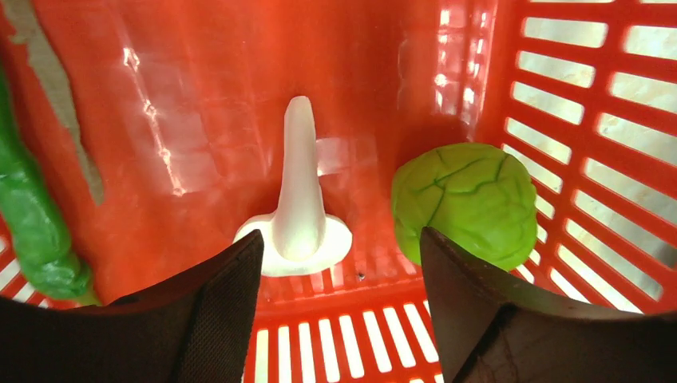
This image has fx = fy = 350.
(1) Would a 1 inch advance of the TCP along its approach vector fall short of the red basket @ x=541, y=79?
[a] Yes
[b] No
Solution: a
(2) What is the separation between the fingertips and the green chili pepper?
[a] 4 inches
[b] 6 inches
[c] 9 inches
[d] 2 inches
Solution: b
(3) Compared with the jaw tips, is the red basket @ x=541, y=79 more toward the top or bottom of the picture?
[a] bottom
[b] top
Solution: b
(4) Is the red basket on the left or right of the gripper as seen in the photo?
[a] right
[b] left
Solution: a
